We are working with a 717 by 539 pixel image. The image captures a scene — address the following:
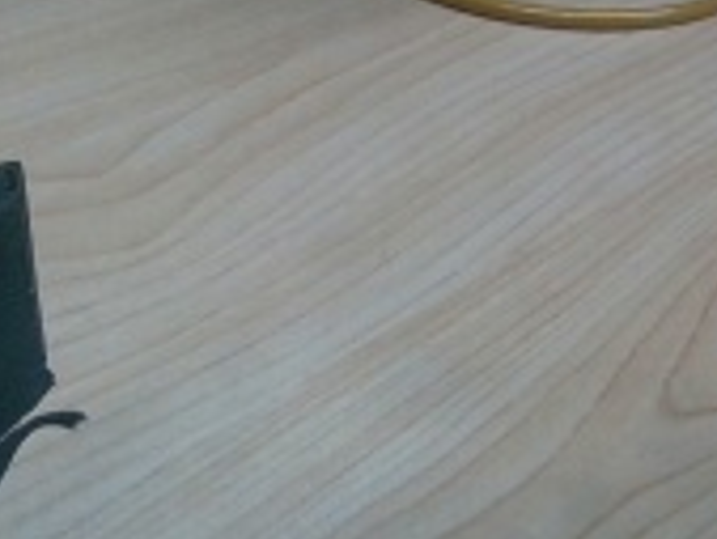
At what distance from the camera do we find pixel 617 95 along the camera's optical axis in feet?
0.771

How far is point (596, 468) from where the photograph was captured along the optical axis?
6.22 inches

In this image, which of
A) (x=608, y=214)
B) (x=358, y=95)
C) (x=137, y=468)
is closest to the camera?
(x=137, y=468)

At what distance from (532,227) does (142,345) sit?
0.279ft

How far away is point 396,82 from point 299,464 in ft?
0.372

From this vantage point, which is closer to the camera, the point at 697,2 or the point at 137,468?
the point at 137,468

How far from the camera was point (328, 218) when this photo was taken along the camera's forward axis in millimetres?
199

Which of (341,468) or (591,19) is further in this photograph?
(591,19)

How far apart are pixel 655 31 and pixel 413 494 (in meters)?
0.167

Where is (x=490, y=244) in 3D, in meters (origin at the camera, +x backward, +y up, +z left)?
(-0.195, 0.006, -0.028)

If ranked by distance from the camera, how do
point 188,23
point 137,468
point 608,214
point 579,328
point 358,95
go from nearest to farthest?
point 137,468 < point 579,328 < point 608,214 < point 358,95 < point 188,23

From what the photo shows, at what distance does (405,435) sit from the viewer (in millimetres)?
162

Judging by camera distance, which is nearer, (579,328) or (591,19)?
(579,328)

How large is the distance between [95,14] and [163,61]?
0.031 meters

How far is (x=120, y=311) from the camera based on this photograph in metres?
0.179

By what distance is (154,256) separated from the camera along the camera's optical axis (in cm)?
18.9

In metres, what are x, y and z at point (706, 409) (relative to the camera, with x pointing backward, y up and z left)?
(-0.167, -0.025, -0.063)

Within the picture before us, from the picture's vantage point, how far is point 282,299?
182mm

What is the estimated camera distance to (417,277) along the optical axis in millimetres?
188

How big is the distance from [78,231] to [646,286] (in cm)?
11.8

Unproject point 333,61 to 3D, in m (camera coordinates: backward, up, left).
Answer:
(-0.241, 0.055, 0.007)

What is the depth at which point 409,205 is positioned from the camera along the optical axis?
0.202 m
